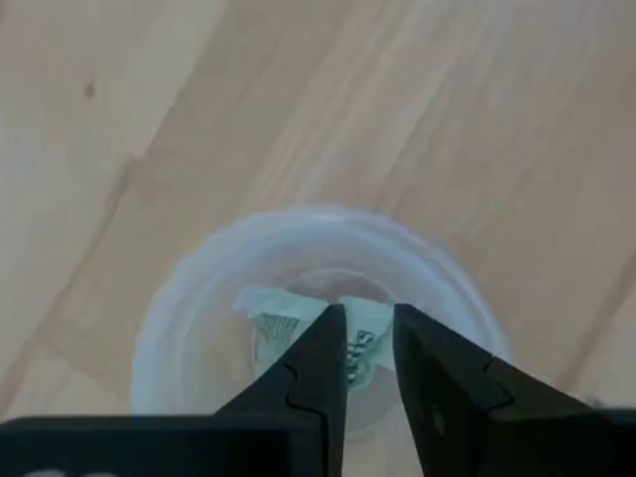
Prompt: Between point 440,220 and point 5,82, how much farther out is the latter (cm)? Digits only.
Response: 2.8

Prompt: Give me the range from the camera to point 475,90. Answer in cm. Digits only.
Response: 16.2

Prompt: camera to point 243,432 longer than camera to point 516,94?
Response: No.

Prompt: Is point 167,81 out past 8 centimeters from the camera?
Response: Yes.

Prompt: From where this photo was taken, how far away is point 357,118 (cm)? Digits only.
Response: 16.9

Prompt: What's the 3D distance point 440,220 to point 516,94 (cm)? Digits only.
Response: 5.5

